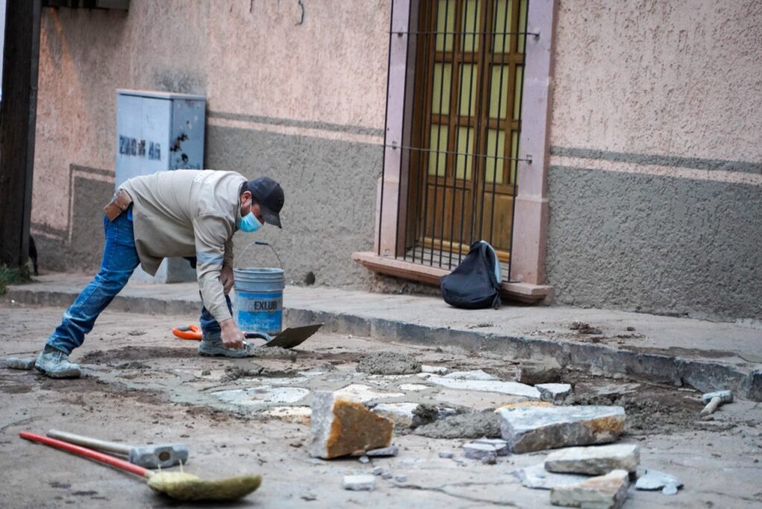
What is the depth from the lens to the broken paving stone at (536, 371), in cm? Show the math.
Edges: (516, 374), (562, 370)
Real span across the view ≈ 25.9 cm
Span in pixels = √((562 − 516)² + (374 − 370)²) = 46 px
Focal length ≈ 1170 px
Depth = focal length × real span ÷ span in pixels = 1170 × 25.9 ÷ 46 = 658.8 cm
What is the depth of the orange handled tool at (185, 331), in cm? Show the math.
Edges: (172, 331), (202, 333)
Real span across the view ≈ 21.5 cm
Span in pixels = √((202 − 172)² + (333 − 331)²) = 30 px
Depth = focal length × real span ÷ span in pixels = 1170 × 21.5 ÷ 30 = 838.5 cm
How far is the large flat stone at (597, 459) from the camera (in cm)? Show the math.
Edges: (543, 464), (639, 457)
Real span across the view ≈ 38.7 cm
Span in pixels = √((639 − 543)² + (464 − 457)²) = 96 px
Depth = focal length × real span ÷ span in pixels = 1170 × 38.7 ÷ 96 = 471.7 cm
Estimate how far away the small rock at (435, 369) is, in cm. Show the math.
Edges: (421, 368), (449, 371)
Real span across the view ≈ 16.7 cm
Span in pixels = √((449 − 421)² + (371 − 368)²) = 28 px
Depth = focal length × real span ÷ span in pixels = 1170 × 16.7 ÷ 28 = 697.8 cm
